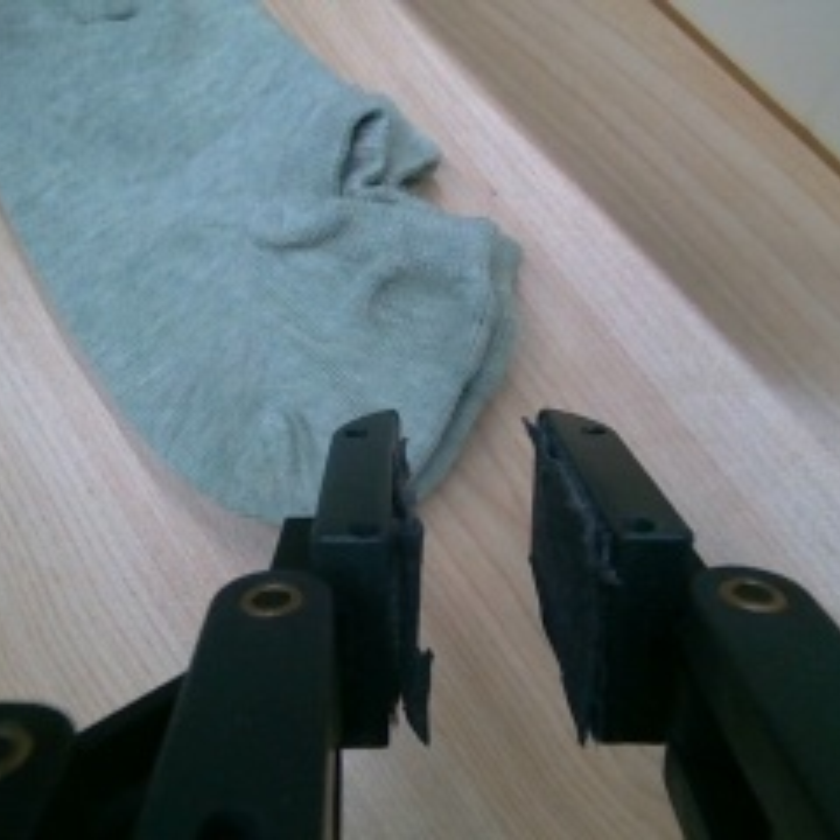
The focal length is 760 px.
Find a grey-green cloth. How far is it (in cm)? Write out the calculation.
Pixel: (278, 302)
Opposite edges: (83, 348), (382, 100)
Apparent size = √((382 − 83)² + (348 − 100)²) = 388 px
Actual size ≈ 8.7 cm
Depth = focal length × actual size / apparent size = 760 × 8.7 / 388 = 17.0 cm
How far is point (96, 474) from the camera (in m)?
0.161
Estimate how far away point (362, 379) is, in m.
0.159
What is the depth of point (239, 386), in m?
0.162
